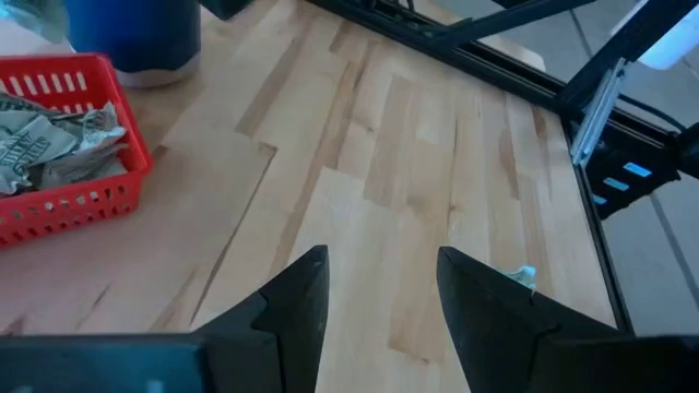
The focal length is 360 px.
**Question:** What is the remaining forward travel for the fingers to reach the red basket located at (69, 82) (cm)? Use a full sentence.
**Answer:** Ignoring sideways offset, the red basket located at (69, 82) is ahead of the fingertips along the gripper's pointing direction by 16.2 centimetres.

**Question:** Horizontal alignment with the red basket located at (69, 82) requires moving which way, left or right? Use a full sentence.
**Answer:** Aligning the TCP with the red basket located at (69, 82) requires a shift to the left.

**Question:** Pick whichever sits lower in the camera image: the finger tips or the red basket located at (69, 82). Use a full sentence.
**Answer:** The finger tips are lower in the camera image.

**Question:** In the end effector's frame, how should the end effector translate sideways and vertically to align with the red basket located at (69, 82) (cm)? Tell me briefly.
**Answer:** You'd move 21.0 centimetres left and 4.9 centimetres up.

